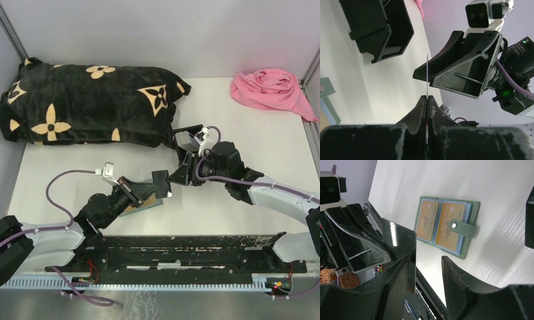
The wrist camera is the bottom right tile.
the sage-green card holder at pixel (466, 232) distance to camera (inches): 9.4
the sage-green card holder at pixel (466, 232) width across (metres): 0.101
